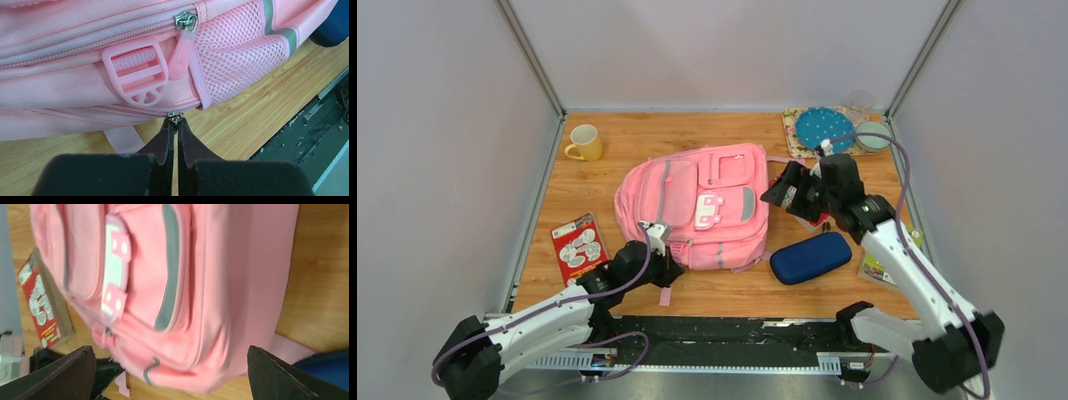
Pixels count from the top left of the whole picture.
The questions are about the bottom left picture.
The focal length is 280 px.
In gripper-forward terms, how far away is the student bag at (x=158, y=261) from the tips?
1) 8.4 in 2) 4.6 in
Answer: 2
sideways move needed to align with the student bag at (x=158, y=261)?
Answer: left 0.2 in
